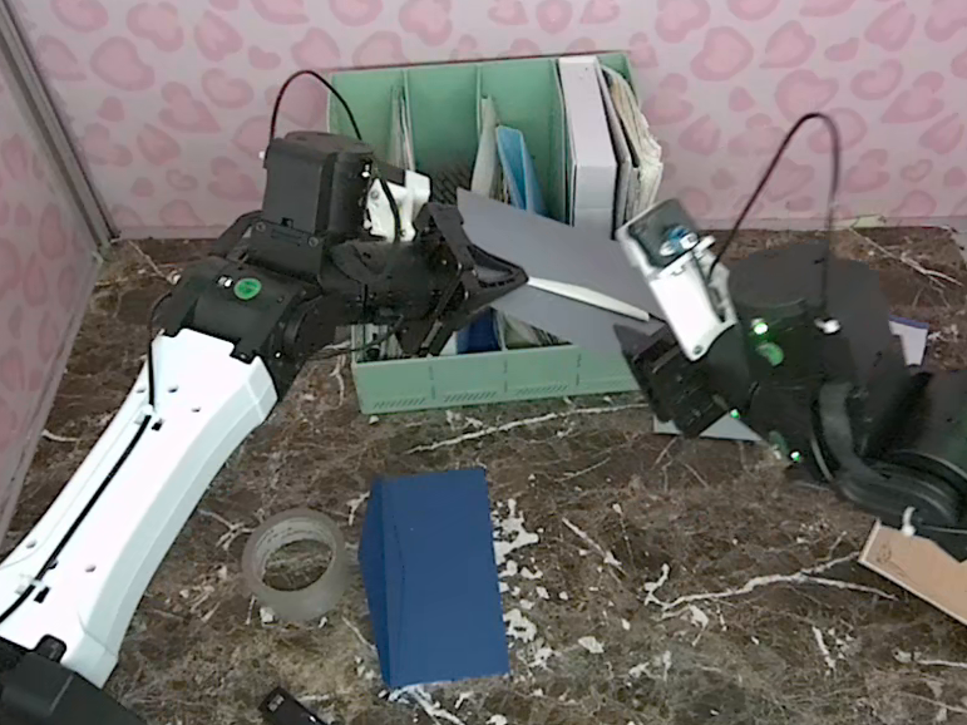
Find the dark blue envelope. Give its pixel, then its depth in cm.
(435, 595), 92.0 cm
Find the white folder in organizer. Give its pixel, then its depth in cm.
(590, 137), 95.0 cm
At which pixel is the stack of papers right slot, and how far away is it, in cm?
(636, 143), 94.6 cm
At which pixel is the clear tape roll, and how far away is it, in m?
(291, 523), 0.932 m
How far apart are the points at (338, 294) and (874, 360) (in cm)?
31.0
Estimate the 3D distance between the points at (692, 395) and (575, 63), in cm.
55.9
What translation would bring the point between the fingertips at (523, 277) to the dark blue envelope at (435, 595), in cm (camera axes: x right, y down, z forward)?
-8.2, 30.5, 18.2
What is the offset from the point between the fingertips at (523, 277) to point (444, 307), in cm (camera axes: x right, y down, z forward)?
-5.8, 2.4, -6.6
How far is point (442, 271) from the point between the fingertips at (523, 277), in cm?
10.3
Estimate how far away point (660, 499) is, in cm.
98.3
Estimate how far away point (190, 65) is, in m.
1.083
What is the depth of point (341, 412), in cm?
106.2
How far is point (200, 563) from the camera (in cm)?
94.6
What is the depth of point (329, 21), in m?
1.047
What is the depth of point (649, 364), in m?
0.570
